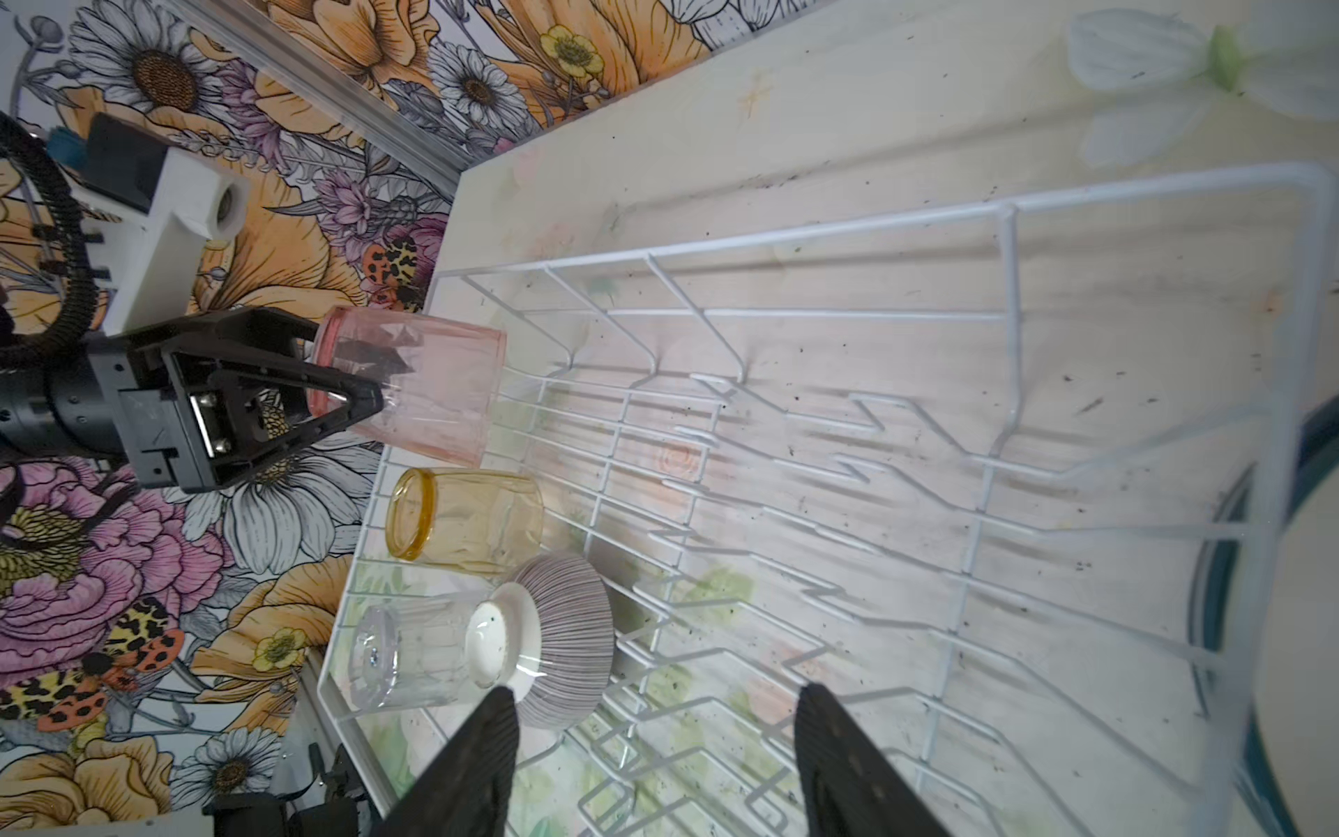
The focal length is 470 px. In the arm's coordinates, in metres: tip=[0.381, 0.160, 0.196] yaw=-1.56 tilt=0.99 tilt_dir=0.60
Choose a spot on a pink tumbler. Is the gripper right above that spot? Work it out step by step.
Pink tumbler: at (434, 361)
Going straight down, the gripper lands at: (892, 645)
Error right in the image ≈ -0.178 m
Error up in the image ≈ 0.139 m
Image right, in the arm's axes = (cos(yaw), sin(yaw)) = (cos(-1.56), sin(-1.56)) = (0.011, -1.000)
Image up, in the arm's axes = (-sin(yaw), cos(yaw)) = (1.000, 0.011)
Move = error right × image right + error up × image up = -0.178 × (0.011, -1.000) + 0.139 × (1.000, 0.011) = (0.137, 0.180) m
New position = tip + move = (0.381, 0.160) + (0.137, 0.180) = (0.518, 0.340) m
Length of the move = √(0.137² + 0.180²) = 0.226 m
Lined up (within 0.02 m)? 0.226 ≥ 0.02, so no
